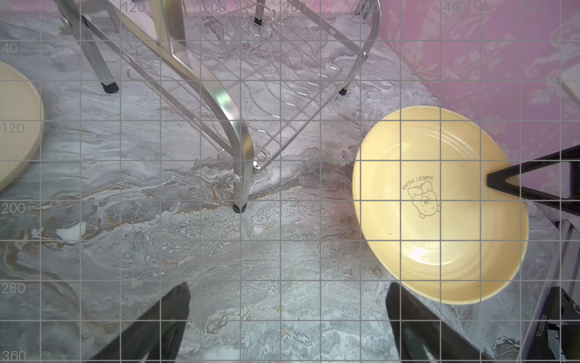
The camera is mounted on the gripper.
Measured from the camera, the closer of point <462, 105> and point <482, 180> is point <482, 180>.
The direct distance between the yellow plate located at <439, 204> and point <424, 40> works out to 54.0 cm.
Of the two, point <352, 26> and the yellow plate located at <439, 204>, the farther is point <352, 26>.
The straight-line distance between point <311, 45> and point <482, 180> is 40.4 cm.
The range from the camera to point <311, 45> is 46.7 cm.
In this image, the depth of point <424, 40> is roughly 56.5 cm.
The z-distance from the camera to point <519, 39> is 43.3 cm.
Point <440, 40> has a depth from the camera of 53.7 cm.
